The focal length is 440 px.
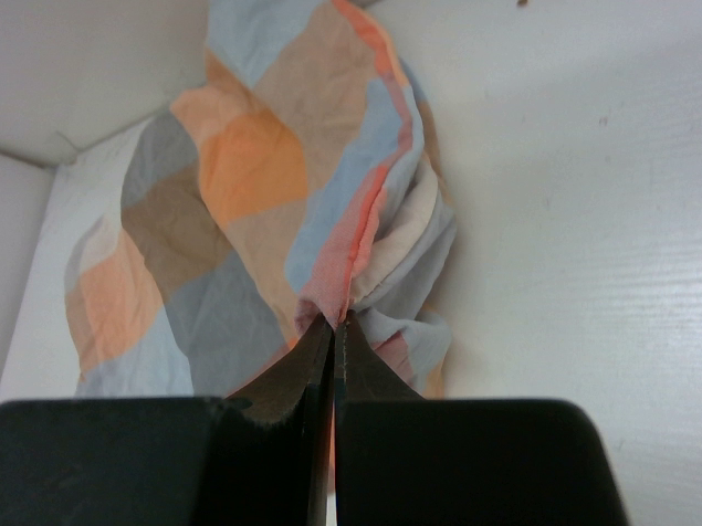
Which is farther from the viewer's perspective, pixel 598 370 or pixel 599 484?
pixel 598 370

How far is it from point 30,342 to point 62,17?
0.41 metres

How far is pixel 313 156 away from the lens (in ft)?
0.99

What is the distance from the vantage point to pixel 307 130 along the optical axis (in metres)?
0.30

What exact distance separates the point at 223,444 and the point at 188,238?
371 millimetres

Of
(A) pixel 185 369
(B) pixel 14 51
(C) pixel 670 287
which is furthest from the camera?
(B) pixel 14 51

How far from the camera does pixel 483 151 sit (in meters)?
0.24

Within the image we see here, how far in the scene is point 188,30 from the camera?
38.7 cm

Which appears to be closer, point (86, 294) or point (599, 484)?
point (599, 484)

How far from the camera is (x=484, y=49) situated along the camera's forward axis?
26.0 cm

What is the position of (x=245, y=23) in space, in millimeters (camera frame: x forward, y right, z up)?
(335, -81, 184)

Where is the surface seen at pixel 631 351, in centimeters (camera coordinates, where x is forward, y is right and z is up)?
(17.8, 11.6, -3.7)

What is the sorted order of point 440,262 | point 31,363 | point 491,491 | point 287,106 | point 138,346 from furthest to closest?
point 31,363
point 138,346
point 287,106
point 440,262
point 491,491

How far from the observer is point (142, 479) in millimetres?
30

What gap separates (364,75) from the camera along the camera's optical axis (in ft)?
0.88

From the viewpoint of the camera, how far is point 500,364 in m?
0.21

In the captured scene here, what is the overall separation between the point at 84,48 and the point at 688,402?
533 mm

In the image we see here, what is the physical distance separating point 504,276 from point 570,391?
0.199ft

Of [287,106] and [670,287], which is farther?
[287,106]

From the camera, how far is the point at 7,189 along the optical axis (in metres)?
0.65

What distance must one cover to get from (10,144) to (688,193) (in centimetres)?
79.0

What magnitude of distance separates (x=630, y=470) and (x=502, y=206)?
0.13 meters

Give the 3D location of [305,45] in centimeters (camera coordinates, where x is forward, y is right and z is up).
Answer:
(30.8, -3.2, 15.3)
